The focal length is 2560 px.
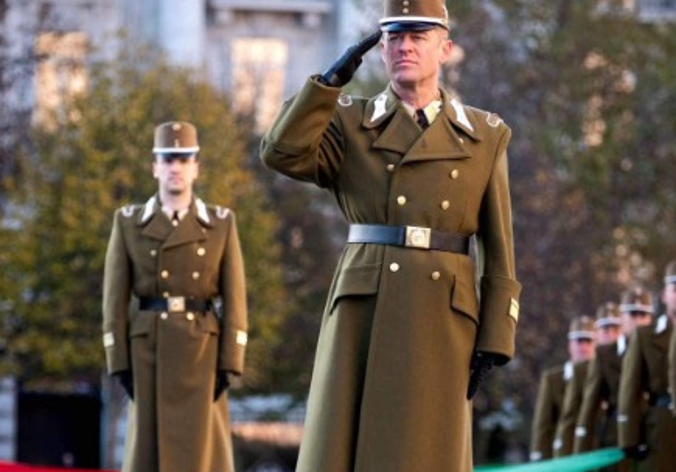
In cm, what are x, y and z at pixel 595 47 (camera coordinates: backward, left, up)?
(-4218, -424, 311)

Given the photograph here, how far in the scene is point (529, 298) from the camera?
4236cm

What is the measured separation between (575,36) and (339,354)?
109 ft

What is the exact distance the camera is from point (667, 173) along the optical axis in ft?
136

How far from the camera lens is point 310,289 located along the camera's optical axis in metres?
48.9

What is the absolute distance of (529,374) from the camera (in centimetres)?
4361

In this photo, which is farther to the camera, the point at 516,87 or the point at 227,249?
the point at 516,87

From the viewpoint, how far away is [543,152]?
41.9m

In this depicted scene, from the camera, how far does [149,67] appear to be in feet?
165

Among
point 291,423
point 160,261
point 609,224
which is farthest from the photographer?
point 291,423

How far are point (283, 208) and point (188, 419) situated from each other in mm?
35428

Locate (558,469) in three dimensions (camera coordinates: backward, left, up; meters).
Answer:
(-18.77, -1.62, -1.72)

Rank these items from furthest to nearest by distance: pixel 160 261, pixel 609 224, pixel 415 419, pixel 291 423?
pixel 291 423, pixel 609 224, pixel 160 261, pixel 415 419

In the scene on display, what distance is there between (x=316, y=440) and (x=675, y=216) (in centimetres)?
3274

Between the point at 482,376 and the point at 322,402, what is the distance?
593mm

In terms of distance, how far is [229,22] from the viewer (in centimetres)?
5566

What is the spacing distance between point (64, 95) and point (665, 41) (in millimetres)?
12034

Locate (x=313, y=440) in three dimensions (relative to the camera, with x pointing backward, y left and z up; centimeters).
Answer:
(-913, 9, -73)

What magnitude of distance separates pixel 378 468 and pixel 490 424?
38.2m

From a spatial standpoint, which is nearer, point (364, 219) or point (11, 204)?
point (364, 219)

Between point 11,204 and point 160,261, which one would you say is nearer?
point 160,261

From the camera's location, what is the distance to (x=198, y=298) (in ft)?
47.4

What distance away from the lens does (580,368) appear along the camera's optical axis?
22135 mm
